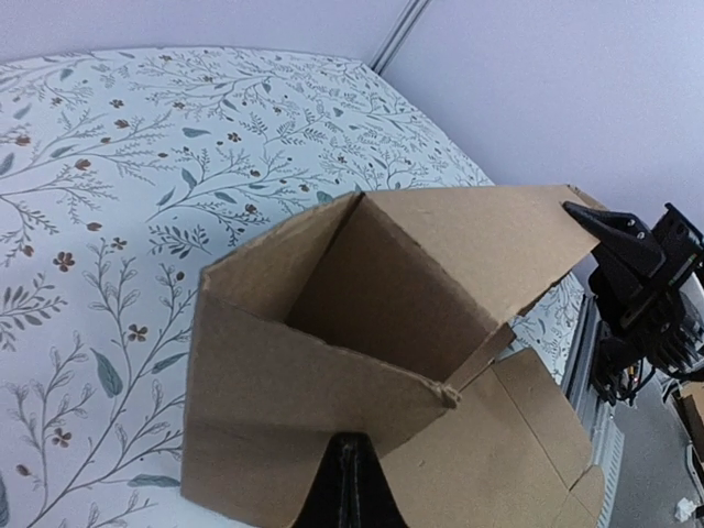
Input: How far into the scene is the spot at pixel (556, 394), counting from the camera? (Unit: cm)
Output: approx. 39.0 centimetres
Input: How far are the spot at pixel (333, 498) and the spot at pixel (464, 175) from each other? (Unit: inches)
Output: approx. 25.8 inches
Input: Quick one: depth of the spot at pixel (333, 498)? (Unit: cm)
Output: approx. 6.4 centimetres
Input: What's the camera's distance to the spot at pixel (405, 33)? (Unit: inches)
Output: approx. 30.3 inches
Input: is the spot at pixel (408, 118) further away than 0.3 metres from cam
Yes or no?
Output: yes
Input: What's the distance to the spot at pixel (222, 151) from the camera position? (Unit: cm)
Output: approx. 36.9 centimetres
